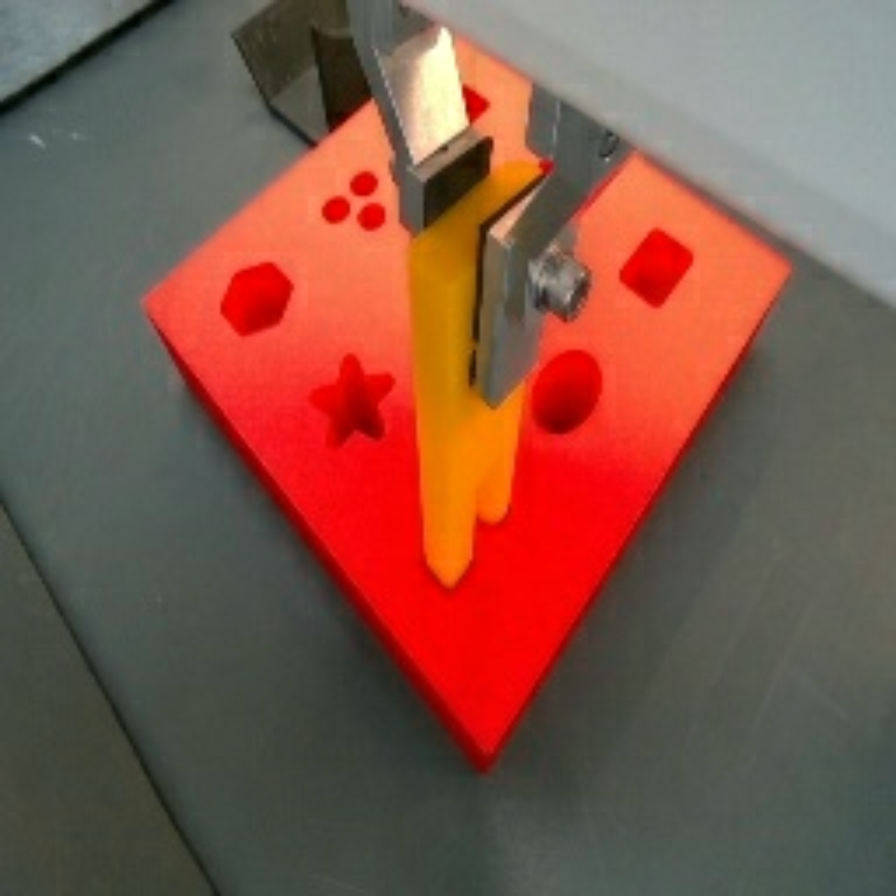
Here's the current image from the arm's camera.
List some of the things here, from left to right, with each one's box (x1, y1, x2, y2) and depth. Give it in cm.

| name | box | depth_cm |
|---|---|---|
| red shape sorter board | [147, 52, 788, 770] | 26.1 |
| dark metal bracket | [234, 0, 371, 144] | 40.3 |

